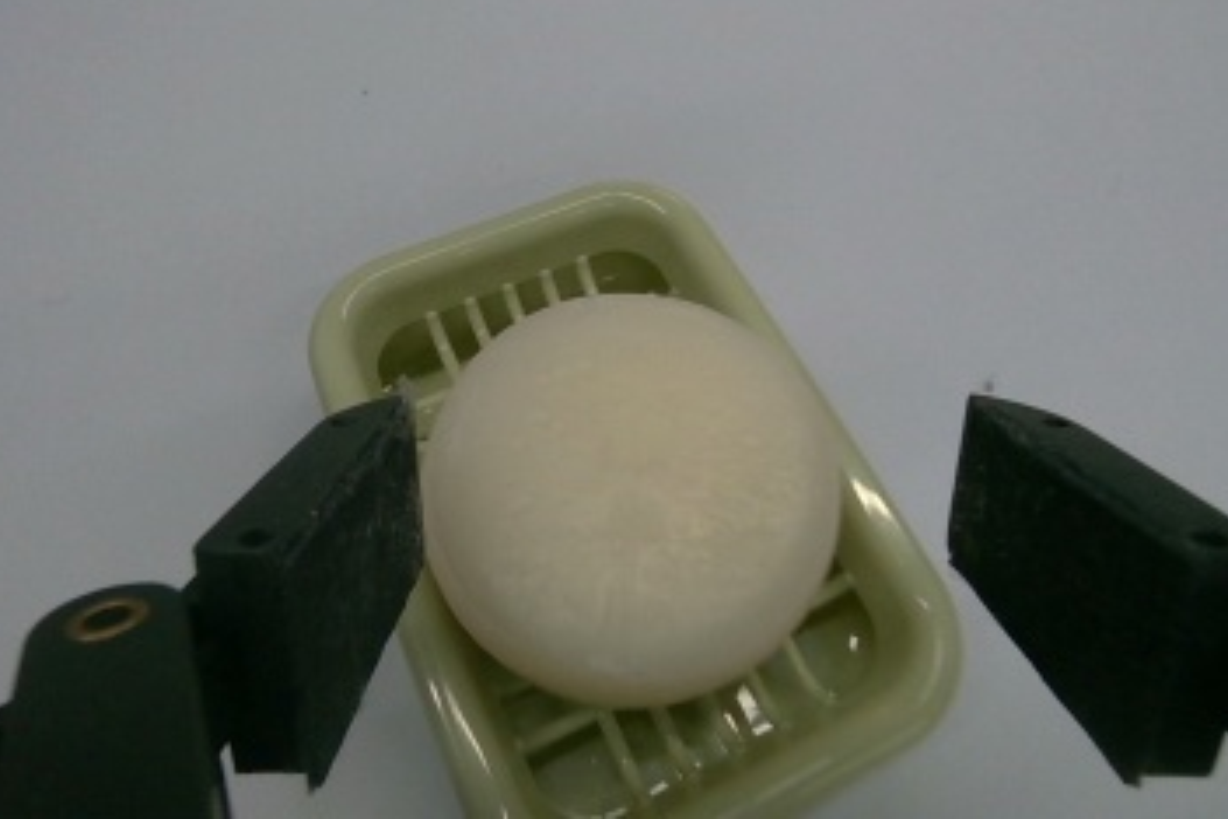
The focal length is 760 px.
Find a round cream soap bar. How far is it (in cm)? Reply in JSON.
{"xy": [634, 488], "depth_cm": 11.5}
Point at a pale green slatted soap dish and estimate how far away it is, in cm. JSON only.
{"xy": [743, 754], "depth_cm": 11.9}
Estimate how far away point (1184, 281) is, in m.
0.192
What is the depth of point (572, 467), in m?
0.116
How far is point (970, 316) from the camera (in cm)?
18.6
